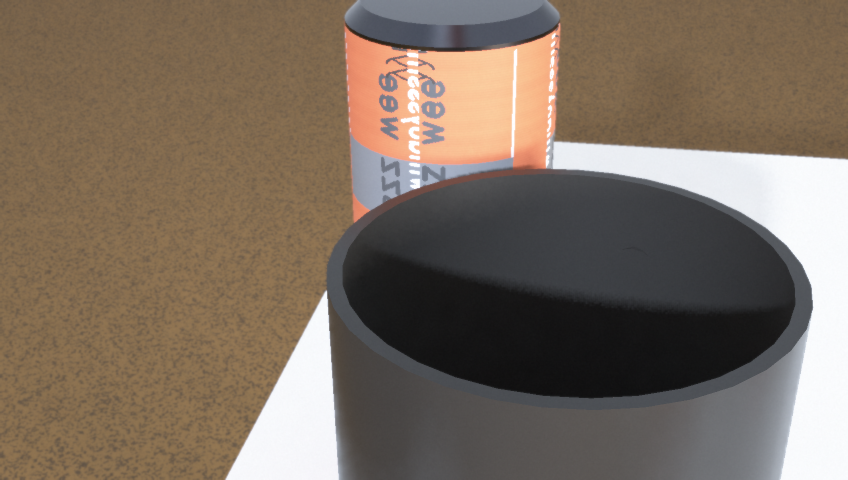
The camera's distance to the mug near column 563, row 328 comes out to 0.257 m.
The camera's distance to the spot at pixel column 72, row 134 comes out to 1.364 m.
In the real scene, the spot at pixel column 723, row 19 and the mug near column 563, row 328 are separated by 1.655 m, point to point.
Depth-wise, of the spot at pixel column 723, row 19 and the spot at pixel column 222, row 173, the nearer is the spot at pixel column 222, row 173.
From where the picture was taken, the spot at pixel column 439, row 272 is about 0.242 m away.
In the real scene, the spot at pixel column 588, row 114 and the spot at pixel column 72, row 134 are separated by 0.678 m, point to point.
The distance between the lens and the spot at pixel column 588, row 114 is 1.406 m.
